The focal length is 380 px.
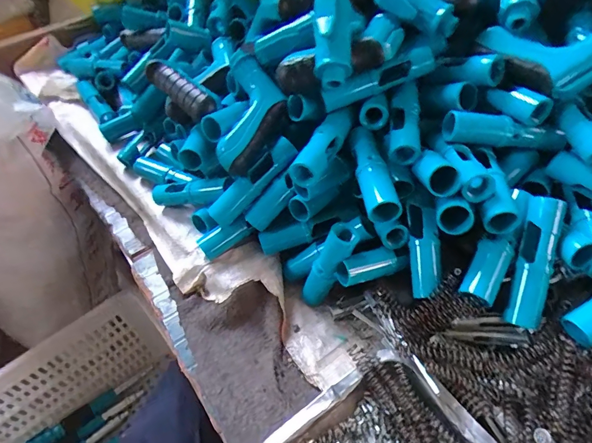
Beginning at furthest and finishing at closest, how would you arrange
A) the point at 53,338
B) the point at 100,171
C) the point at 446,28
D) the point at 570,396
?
the point at 53,338, the point at 100,171, the point at 446,28, the point at 570,396

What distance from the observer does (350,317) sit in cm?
43.3

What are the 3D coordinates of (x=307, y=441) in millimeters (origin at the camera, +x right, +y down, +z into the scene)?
(11, 202, 345)

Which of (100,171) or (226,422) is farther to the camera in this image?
(100,171)

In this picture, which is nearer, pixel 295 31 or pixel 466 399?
pixel 466 399

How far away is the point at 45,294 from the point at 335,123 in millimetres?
793

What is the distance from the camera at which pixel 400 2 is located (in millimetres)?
369

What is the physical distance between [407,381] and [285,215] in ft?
0.691

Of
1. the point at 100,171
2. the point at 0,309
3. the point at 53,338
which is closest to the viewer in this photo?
the point at 100,171

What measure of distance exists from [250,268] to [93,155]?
1.145 feet

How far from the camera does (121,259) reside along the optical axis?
1229 mm

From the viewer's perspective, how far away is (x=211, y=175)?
47.5 cm

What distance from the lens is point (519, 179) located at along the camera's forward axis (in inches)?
15.65

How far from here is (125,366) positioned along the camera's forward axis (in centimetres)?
92.2

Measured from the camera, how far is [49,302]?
0.858 metres

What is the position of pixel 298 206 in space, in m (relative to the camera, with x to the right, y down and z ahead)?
(0.003, -0.017, 0.424)

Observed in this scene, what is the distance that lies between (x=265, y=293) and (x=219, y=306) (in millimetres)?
55

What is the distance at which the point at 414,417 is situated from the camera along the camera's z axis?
34.6cm

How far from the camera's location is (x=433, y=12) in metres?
0.373

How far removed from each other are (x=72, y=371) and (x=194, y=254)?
0.575 m

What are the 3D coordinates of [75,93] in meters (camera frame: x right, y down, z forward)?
(-0.414, -0.241, 0.709)

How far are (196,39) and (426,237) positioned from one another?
0.450 meters

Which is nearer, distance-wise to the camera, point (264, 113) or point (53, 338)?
point (264, 113)
